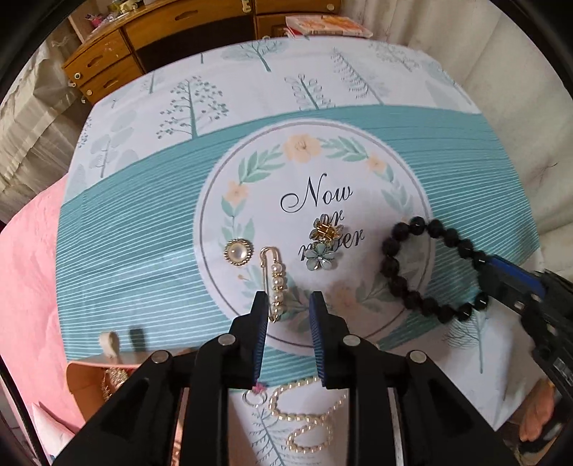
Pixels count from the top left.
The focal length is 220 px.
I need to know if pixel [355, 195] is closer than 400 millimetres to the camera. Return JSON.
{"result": true}
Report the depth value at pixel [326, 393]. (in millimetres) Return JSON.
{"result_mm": 137}
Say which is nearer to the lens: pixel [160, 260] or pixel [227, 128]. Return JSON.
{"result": "pixel [160, 260]"}
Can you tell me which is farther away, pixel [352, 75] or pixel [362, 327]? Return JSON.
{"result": "pixel [352, 75]"}
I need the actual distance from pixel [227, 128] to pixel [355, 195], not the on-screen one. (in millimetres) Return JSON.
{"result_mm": 137}
